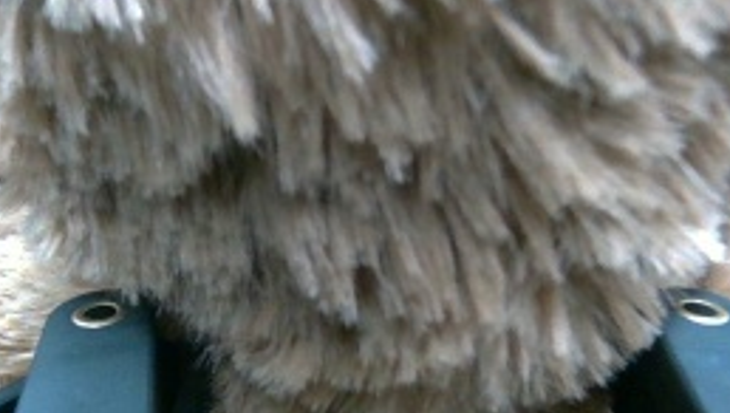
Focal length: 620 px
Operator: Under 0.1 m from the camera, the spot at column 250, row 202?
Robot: Yep.
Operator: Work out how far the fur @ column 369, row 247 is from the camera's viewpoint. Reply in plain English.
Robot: I'd estimate 0.06 m.
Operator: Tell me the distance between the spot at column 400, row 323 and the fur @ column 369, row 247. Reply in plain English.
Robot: They're about 0.01 m apart.
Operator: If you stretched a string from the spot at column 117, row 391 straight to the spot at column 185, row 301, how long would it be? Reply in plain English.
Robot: approx 0.01 m
